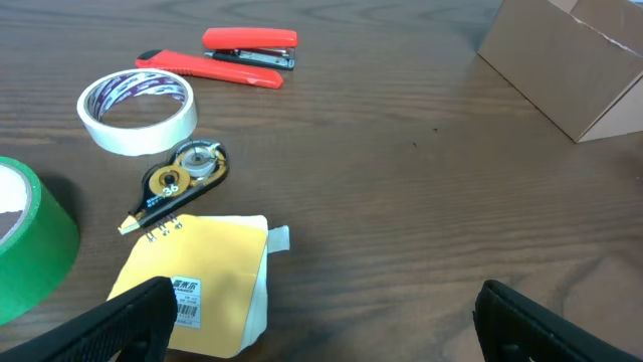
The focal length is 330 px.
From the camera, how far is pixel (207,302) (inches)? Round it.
approximately 7 in
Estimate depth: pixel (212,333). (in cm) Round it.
approximately 18 cm
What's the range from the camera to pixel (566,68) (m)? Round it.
approximately 0.34 m
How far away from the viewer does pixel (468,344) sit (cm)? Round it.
approximately 20 cm
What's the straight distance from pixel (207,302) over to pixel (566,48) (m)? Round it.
approximately 0.42 m
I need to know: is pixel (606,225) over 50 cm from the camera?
no
